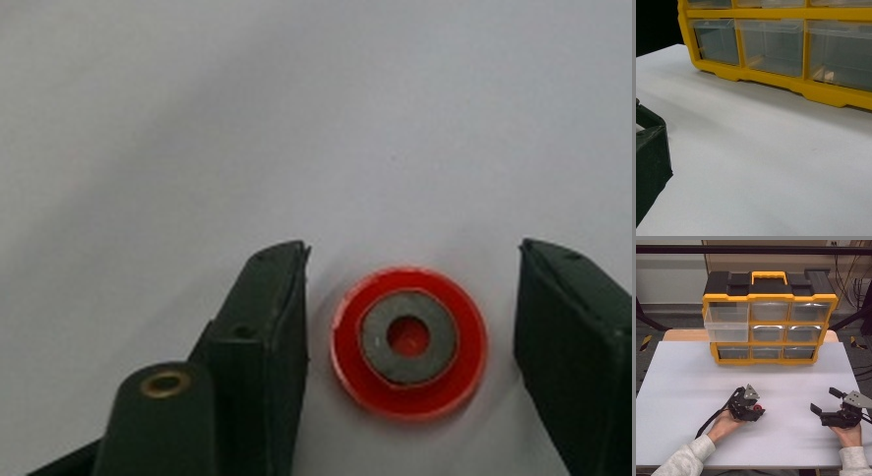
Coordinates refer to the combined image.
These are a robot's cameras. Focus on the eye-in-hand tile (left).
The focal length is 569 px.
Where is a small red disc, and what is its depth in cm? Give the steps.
Pixel: (408, 403)
Edge pixels: (332, 344), (484, 344)
Apparent span = 484 - 332 = 152 px
Real span ≈ 2.8 cm
Depth = focal length * real span / apparent span = 569 * 2.8 / 152 = 10.5 cm
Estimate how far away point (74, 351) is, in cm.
11.0
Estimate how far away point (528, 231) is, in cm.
12.3
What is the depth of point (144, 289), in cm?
11.5
